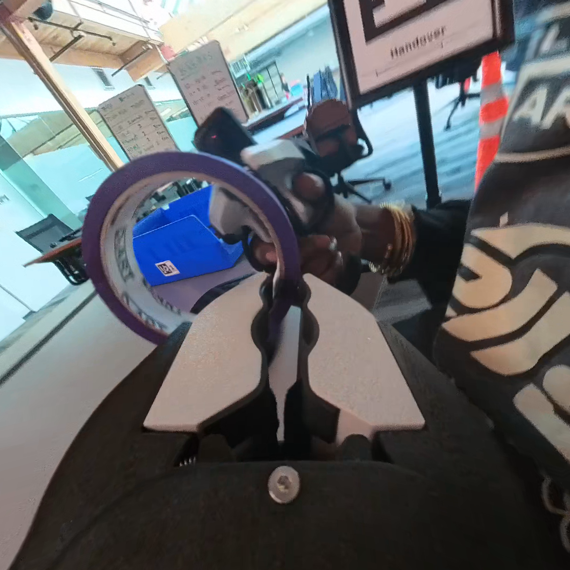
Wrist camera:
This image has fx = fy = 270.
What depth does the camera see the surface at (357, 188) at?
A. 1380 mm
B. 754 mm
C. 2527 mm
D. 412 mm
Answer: C.
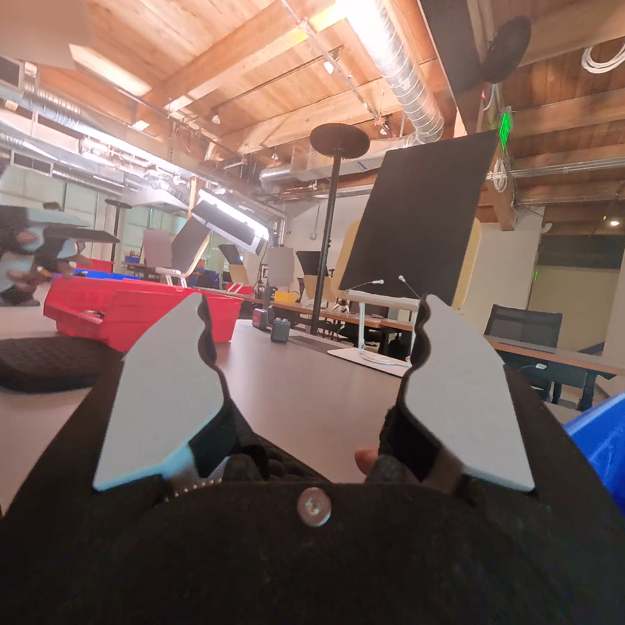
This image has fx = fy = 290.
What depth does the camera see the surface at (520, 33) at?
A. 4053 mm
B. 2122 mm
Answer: B.
